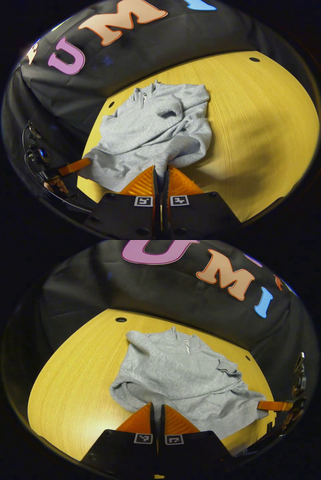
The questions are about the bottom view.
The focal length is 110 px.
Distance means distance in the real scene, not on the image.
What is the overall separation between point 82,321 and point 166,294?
469mm

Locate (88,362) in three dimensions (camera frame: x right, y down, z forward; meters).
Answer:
(-0.194, 0.008, 0.240)

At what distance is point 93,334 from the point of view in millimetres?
329

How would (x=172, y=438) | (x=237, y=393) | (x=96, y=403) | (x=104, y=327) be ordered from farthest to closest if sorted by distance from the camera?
(x=104, y=327)
(x=237, y=393)
(x=96, y=403)
(x=172, y=438)

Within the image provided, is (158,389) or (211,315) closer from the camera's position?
(158,389)

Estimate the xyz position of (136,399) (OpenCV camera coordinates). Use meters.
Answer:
(-0.044, 0.085, 0.186)

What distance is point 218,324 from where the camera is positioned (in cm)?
48.8

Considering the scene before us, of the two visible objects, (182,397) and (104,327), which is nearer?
(182,397)

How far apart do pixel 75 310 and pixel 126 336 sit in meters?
0.41

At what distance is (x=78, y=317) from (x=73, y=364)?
396mm

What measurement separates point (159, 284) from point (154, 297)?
0.08 m

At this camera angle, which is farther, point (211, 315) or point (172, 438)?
point (211, 315)

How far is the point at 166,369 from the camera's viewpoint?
234mm

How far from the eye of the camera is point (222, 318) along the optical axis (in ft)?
1.48

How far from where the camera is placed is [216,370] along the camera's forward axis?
30.4 centimetres

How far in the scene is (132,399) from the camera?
0.617ft

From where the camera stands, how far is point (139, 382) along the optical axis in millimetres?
223

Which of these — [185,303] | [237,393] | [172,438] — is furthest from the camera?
[185,303]

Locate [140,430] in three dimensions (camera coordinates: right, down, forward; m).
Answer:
(-0.018, 0.071, 0.075)

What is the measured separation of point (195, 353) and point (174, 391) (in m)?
0.21

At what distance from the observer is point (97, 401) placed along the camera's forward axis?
0.596 feet

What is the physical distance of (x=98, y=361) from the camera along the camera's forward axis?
0.25 metres

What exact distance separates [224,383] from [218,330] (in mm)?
393
